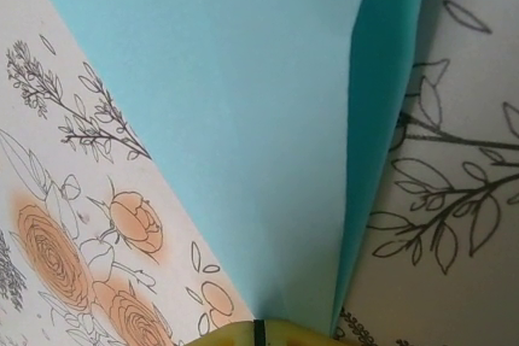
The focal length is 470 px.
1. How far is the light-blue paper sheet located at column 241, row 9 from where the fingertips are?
About 6.4 centimetres.
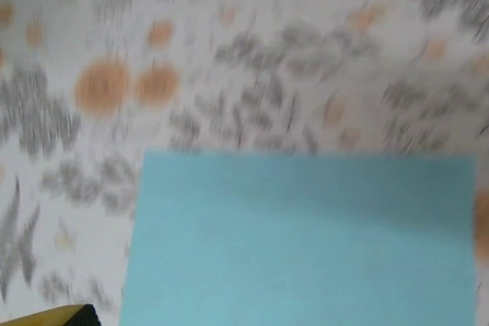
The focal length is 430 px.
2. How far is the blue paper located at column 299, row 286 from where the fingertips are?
About 14.3 centimetres.
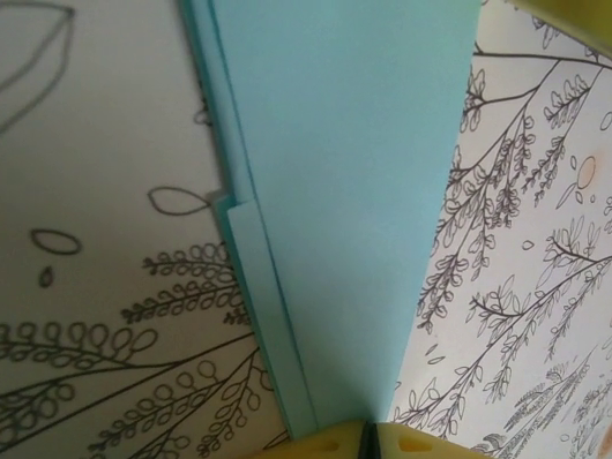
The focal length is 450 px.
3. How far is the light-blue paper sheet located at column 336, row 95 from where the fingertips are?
About 6.8 centimetres.
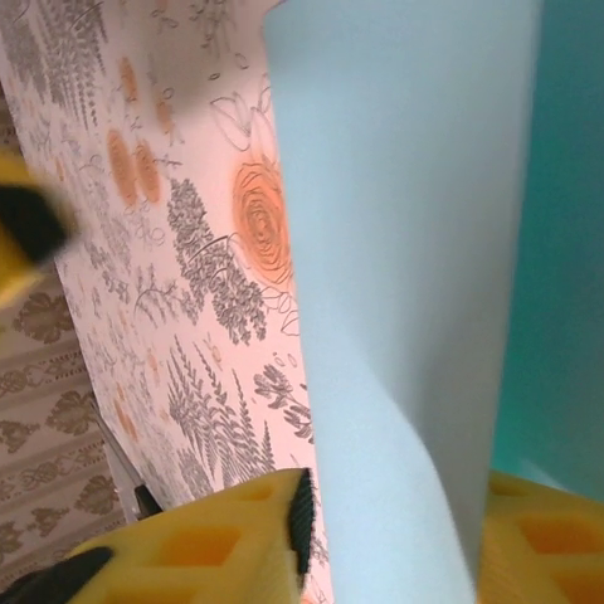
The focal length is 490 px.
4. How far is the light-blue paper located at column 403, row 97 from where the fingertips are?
About 7.6 centimetres.
